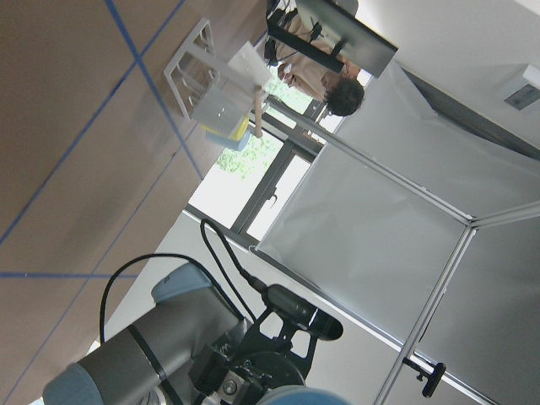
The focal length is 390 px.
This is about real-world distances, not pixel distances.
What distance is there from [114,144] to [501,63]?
2550mm

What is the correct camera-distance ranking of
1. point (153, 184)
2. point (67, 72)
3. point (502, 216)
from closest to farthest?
point (67, 72)
point (153, 184)
point (502, 216)

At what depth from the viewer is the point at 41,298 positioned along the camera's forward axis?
78.9 cm

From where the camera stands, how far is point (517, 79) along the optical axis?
8.111 ft

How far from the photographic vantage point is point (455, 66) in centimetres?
267.9

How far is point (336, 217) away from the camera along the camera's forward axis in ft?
9.11

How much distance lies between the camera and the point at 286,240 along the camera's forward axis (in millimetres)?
2753

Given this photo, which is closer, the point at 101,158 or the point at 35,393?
the point at 101,158

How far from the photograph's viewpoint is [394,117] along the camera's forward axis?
305.1 cm

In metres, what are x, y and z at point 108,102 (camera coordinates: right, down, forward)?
(-0.257, -0.162, 0.623)

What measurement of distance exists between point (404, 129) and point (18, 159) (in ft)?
9.61

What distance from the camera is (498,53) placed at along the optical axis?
93.29 inches

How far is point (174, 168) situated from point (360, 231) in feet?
6.34

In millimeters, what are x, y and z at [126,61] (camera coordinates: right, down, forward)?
(-222, -221, 603)

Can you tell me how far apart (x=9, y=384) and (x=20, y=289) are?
0.34m

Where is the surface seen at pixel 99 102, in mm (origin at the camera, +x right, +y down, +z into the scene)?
(-262, -157, 602)

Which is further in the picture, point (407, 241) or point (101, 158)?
point (407, 241)

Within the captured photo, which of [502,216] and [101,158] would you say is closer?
[101,158]

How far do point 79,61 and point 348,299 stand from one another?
2447mm

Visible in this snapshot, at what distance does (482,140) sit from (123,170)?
3009mm

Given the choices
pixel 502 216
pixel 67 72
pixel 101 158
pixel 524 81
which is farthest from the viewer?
pixel 524 81

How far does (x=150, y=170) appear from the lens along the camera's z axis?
3.057 feet

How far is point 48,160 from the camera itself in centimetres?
56.9
